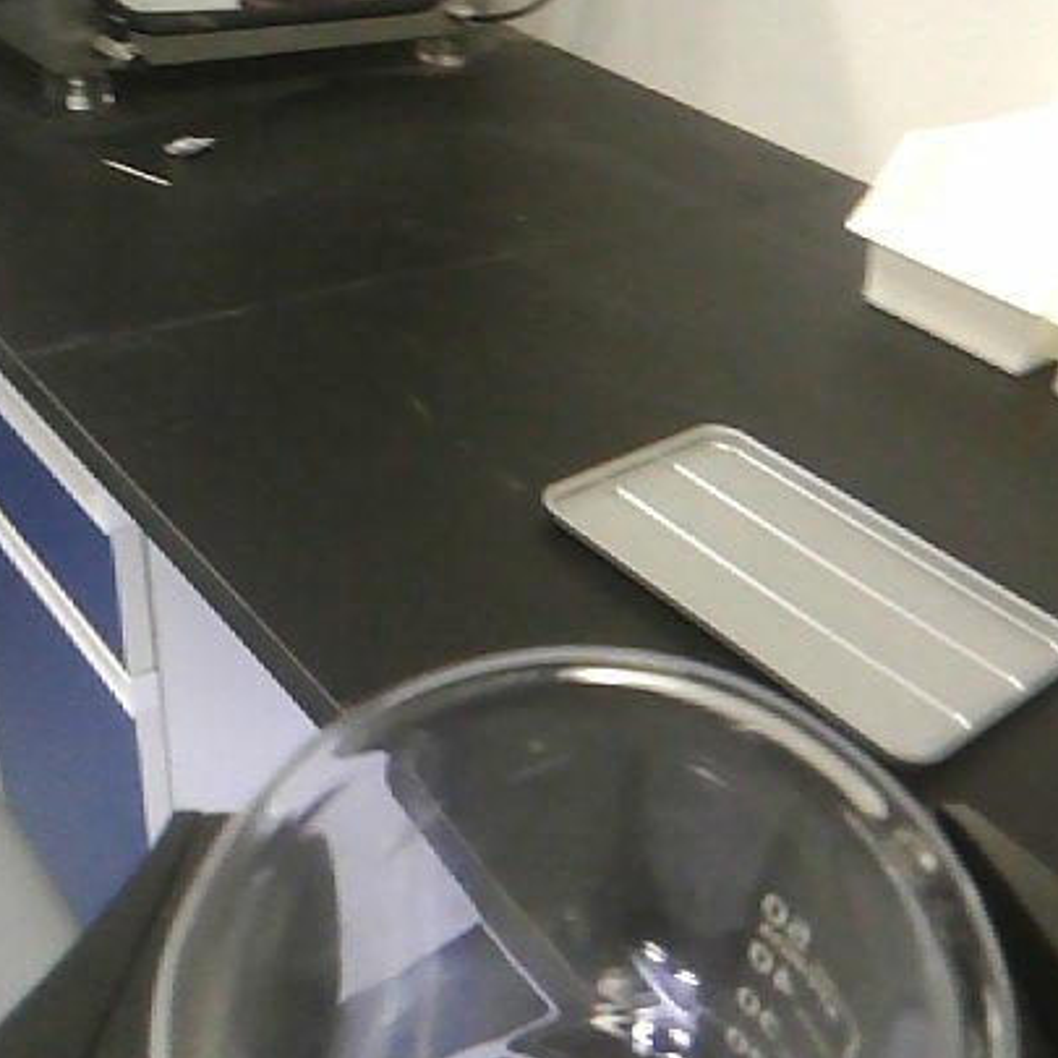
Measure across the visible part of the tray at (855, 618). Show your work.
Real size ≈ 25.6 cm
Opposite edges: (599, 466), (1012, 711)
Size in the image = √((1012 - 599)² + (711 - 466)²) = 480 px
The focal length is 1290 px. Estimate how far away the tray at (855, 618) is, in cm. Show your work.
Depth = focal length × real size / size in the image = 1290 × 25.6 / 480 = 68.8 cm
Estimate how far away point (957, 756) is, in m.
0.570
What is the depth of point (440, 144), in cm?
113.7
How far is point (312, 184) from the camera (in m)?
1.020
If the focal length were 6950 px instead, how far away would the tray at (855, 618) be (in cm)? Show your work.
Depth = focal length × real size / size in the image = 6950 × 25.6 / 480 = 370.7 cm
